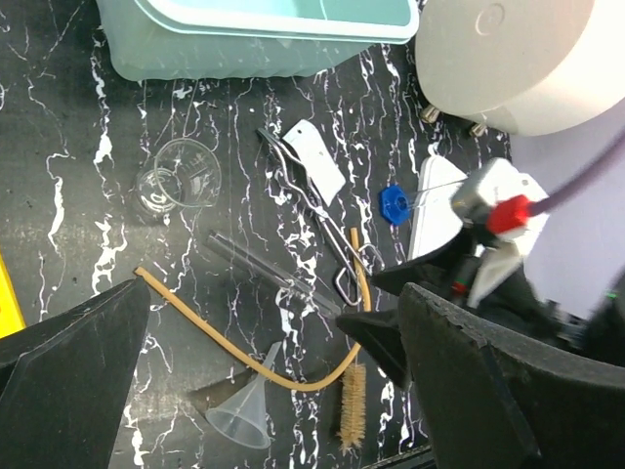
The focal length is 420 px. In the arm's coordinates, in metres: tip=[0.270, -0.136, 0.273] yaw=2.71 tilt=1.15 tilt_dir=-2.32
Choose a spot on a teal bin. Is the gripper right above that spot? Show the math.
Teal bin: pixel (225, 29)
Spot straight below the gripper: (102, 302)
Error right in the image ≈ 0.035 m
Error up in the image ≈ 0.182 m
Image right, in the arm's axes = (cos(yaw), sin(yaw)) = (cos(2.71), sin(2.71)) = (-0.908, 0.418)
Image up, in the arm's axes = (-sin(yaw), cos(yaw)) = (-0.418, -0.908)
Move = error right * image right + error up * image up = 0.035 * (-0.908, 0.418) + 0.182 * (-0.418, -0.908) = (-0.108, -0.151) m
New position = tip + move = (0.270, -0.136) + (-0.108, -0.151) = (0.162, -0.287) m
Distance to move = sqrt((-0.108)^2 + (-0.151)^2) = 0.186 m
Lined up (within 0.02 m)? 0.186 >= 0.02, so no
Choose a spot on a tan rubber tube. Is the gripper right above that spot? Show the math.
Tan rubber tube: pixel (300, 386)
Spot straight below the gripper: (102, 302)
Error right in the image ≈ 0.192 m
Error up in the image ≈ -0.083 m
Image right, in the arm's axes = (cos(yaw), sin(yaw)) = (cos(2.71), sin(2.71)) = (-0.908, 0.418)
Image up, in the arm's axes = (-sin(yaw), cos(yaw)) = (-0.418, -0.908)
Move = error right * image right + error up * image up = 0.192 * (-0.908, 0.418) + (-0.083) * (-0.418, -0.908) = (-0.140, 0.156) m
New position = tip + move = (0.270, -0.136) + (-0.140, 0.156) = (0.130, 0.020) m
Distance to move = sqrt((-0.140)^2 + 0.156^2) = 0.210 m
Lined up (within 0.02 m)? 0.210 >= 0.02, so no
